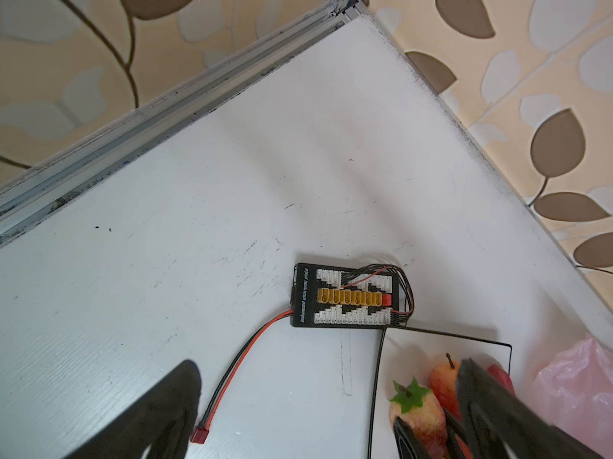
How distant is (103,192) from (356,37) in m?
0.419

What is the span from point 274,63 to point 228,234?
0.261m

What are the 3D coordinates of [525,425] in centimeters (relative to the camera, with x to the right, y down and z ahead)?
(5.5, 4.6, 5.9)

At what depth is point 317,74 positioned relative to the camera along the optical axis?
38.6cm

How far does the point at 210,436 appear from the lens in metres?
0.260

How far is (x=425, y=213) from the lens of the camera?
38.3cm

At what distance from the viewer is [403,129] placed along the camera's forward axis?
1.337ft

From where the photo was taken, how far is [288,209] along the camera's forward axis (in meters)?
0.328

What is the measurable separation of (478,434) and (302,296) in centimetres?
23.5

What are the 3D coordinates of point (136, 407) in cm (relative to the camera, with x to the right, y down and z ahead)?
(-4.6, 4.5, 7.4)

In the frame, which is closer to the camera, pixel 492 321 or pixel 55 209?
pixel 55 209

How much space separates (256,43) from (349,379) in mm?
473

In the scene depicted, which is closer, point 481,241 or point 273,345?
point 273,345

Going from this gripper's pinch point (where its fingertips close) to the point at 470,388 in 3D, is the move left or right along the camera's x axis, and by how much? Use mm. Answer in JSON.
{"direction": "right", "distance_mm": 46}

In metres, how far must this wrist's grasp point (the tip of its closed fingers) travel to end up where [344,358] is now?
0.236

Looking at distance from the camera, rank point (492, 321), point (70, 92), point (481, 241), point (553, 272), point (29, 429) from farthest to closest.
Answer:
point (553, 272) → point (481, 241) → point (492, 321) → point (70, 92) → point (29, 429)

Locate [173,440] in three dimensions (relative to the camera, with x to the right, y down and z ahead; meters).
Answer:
(-0.041, 0.062, 0.085)

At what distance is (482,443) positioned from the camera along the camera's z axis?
0.244 ft

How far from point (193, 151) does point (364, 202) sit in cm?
22.6

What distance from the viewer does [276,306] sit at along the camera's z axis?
300 mm

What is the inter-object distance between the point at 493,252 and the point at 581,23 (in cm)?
30.4

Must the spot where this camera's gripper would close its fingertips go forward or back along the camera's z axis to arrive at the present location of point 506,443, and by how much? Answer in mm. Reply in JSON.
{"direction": "back", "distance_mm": 31}

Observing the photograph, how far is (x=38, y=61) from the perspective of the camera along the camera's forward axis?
0.236 m

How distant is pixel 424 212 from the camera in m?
0.382

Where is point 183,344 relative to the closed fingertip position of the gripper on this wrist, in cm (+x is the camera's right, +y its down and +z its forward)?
(-13.0, 5.7, 17.7)

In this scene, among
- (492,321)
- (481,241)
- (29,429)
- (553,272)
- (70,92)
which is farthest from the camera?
(553,272)

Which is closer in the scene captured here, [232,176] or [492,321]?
[232,176]
